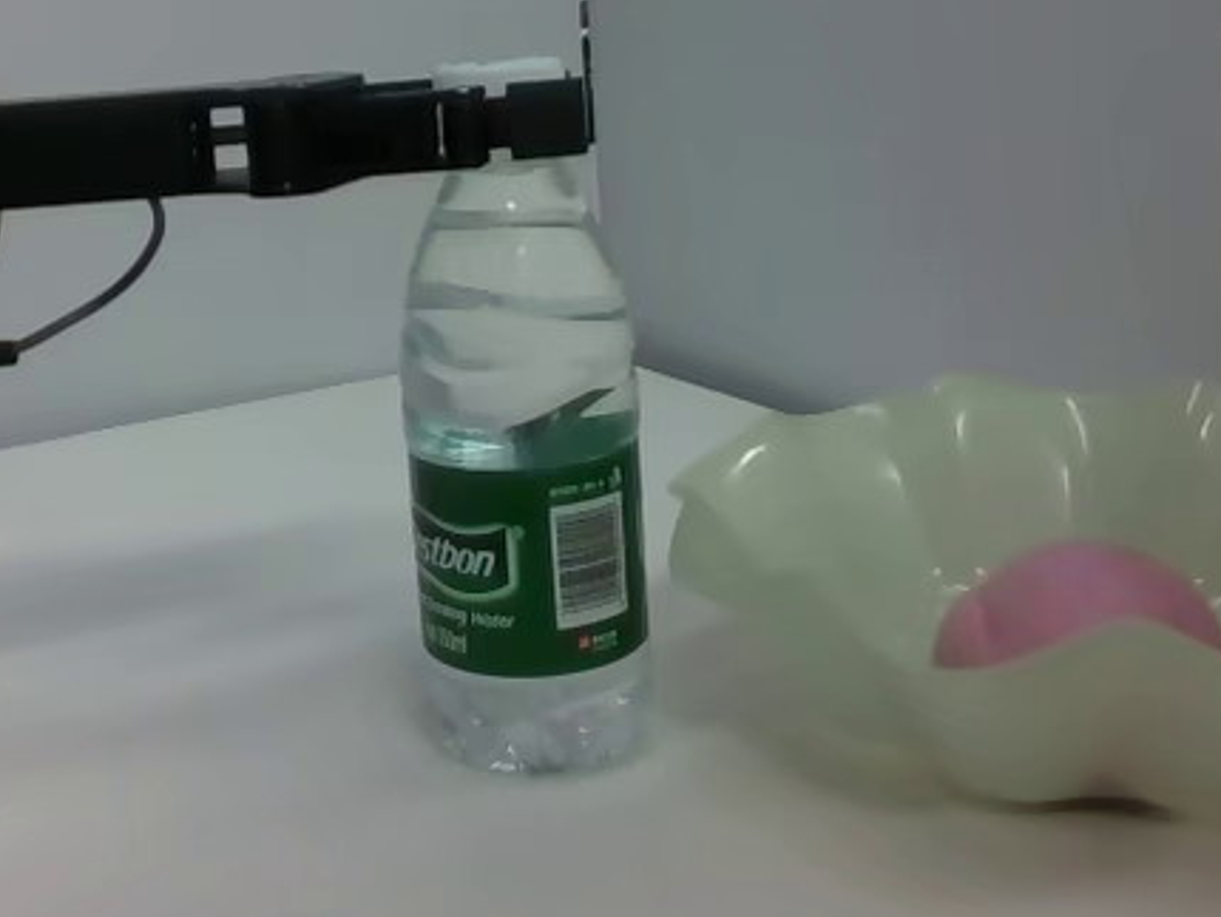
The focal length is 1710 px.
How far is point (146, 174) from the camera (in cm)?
40.3
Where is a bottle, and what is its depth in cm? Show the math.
Location: (523, 501)
Endpoints: (504, 160), (545, 769)
Size in pixels = sqrt((545 - 504)^2 + (769 - 160)^2) = 610 px
Actual size ≈ 15.3 cm
Distance = focal length * actual size / size in pixels = 1710 * 15.3 / 610 = 42.9 cm
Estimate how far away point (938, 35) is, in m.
0.641
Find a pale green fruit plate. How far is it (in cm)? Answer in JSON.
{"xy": [810, 529], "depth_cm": 50.2}
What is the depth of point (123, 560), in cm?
61.8
